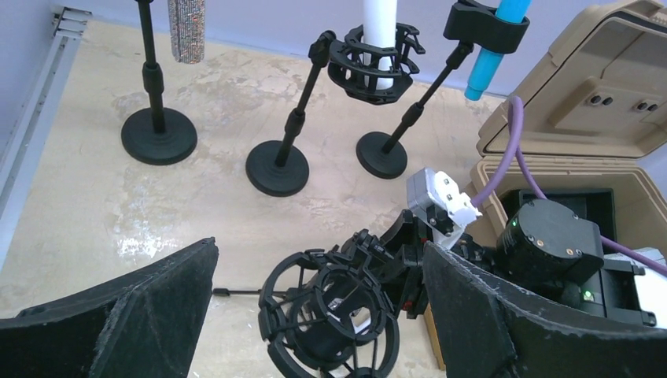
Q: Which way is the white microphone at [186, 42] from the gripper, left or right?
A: Left.
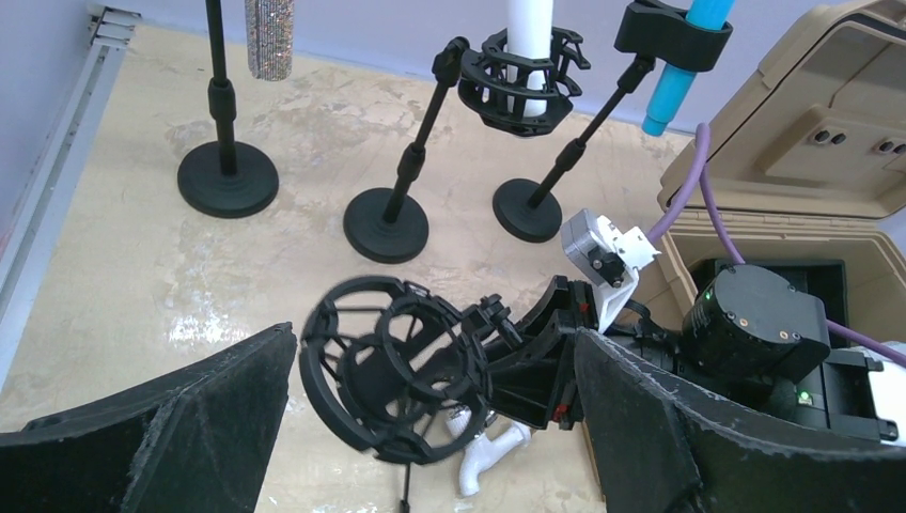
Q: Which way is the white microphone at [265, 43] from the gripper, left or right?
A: Left.
